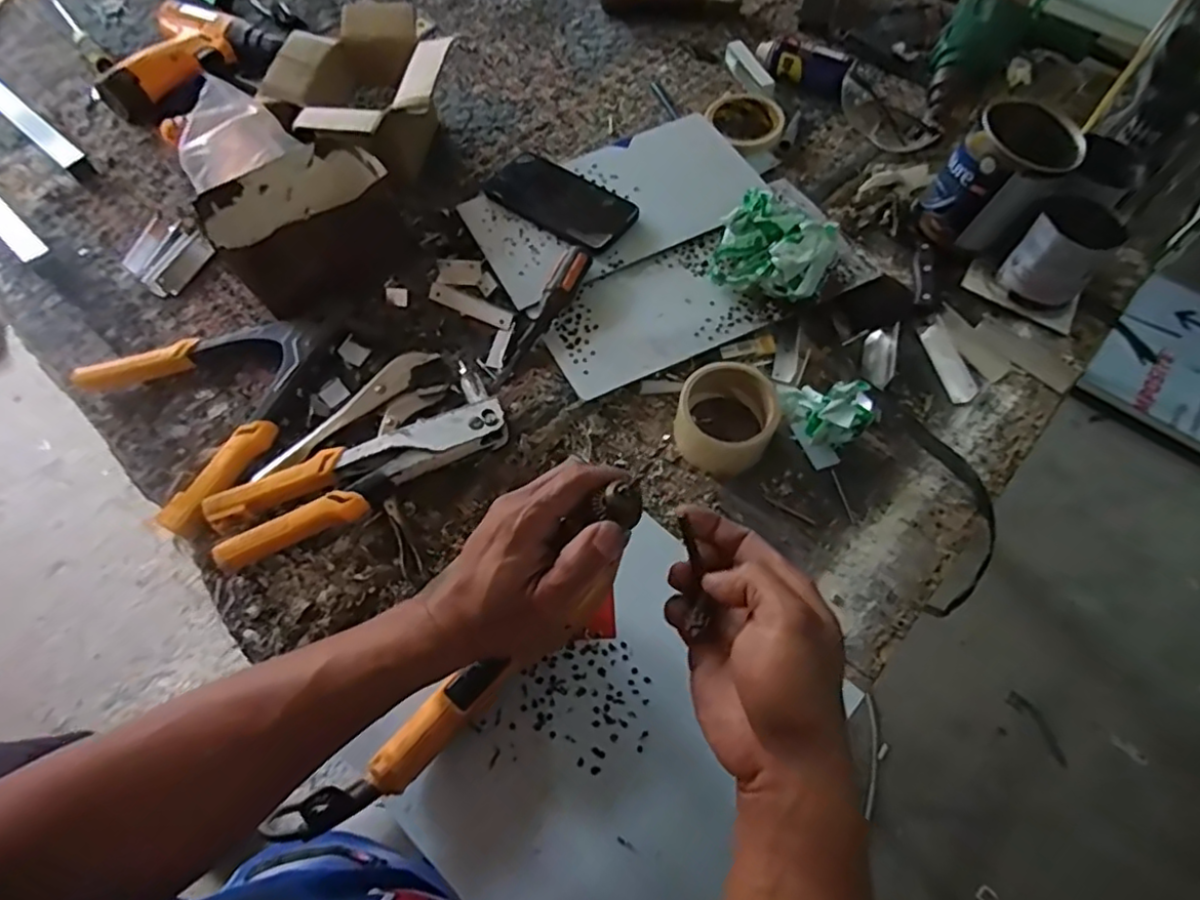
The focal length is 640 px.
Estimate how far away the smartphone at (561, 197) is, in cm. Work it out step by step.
Opposite edges: (498, 171), (624, 234)
Actual size across the line of sight: about 15.3 cm
Size in the image = sqrt((624 - 498)^2 + (234 - 171)^2) = 141 px
Distance = focal length * actual size / size in the image = 640 * 15.3 / 141 = 69.4 cm
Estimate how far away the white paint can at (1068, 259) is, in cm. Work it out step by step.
Opposite edges: (1096, 202), (1026, 302)
Actual size across the line of sight: about 12.0 cm
Size in the image = sqrt((1096 - 1026)^2 + (302 - 202)^2) = 122 px
Distance = focal length * actual size / size in the image = 640 * 12.0 / 122 = 63.0 cm
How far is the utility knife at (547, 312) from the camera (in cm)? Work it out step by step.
Opposite edges: (581, 247), (494, 392)
Actual size across the line of sight: about 16.1 cm
Size in the image = sqrt((581 - 494)^2 + (392 - 247)^2) = 169 px
Distance = focal length * actual size / size in the image = 640 * 16.1 / 169 = 61.0 cm
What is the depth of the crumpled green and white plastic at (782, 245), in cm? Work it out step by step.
Opposite edges: (721, 222), (826, 273)
Actual size across the line of sight: about 11.7 cm
Size in the image = sqrt((826 - 721)^2 + (273 - 222)^2) = 117 px
Distance = focal length * actual size / size in the image = 640 * 11.7 / 117 = 64.0 cm
